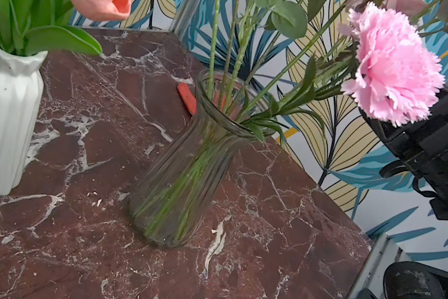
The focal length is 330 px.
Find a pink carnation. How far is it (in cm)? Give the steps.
Location: (398, 79)
Edges: (390, 121), (399, 13)
Span in the image = √((399 − 390)² + (121 − 13)²) = 108 px
Real span ≈ 6.5 cm
Distance from the camera = focal length × real span / span in the image = 330 × 6.5 / 108 = 19.9 cm
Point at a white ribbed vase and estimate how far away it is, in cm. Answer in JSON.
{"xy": [7, 79], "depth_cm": 29.7}
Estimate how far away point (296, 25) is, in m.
0.334
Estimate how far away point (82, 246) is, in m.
0.394
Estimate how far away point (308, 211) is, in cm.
66.0
